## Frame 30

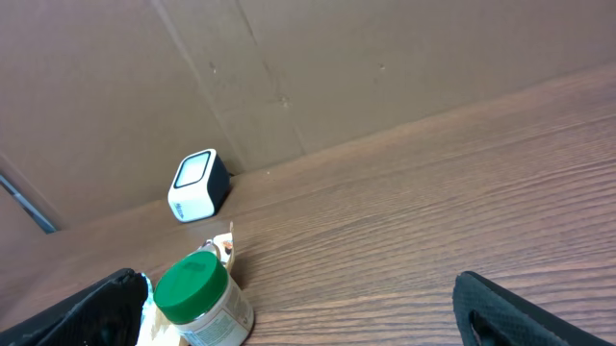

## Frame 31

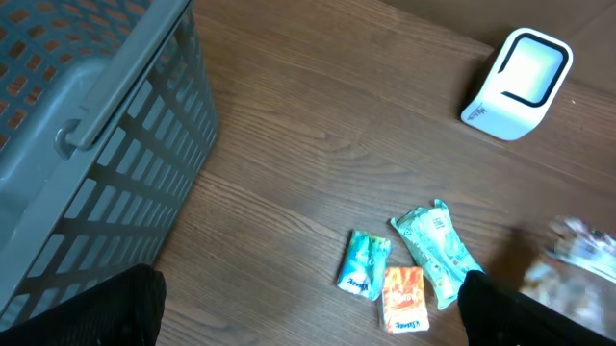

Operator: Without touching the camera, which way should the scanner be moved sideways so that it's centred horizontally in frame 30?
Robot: right
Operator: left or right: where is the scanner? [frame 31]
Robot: right
